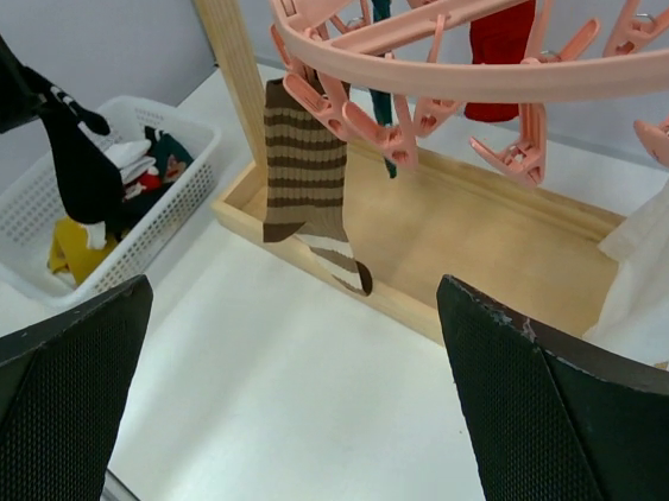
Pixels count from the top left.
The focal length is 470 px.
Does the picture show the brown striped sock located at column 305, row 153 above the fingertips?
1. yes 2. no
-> 1
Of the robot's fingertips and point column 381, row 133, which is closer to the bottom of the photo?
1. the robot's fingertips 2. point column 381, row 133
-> 1
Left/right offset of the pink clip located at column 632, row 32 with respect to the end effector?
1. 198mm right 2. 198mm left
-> 1
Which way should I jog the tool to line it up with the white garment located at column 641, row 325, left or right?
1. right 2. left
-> 1
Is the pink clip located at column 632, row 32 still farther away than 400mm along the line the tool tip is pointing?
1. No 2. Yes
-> 1
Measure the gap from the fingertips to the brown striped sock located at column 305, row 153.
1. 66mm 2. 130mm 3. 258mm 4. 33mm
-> 3
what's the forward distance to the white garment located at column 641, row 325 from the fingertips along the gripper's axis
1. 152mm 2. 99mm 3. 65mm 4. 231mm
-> 3
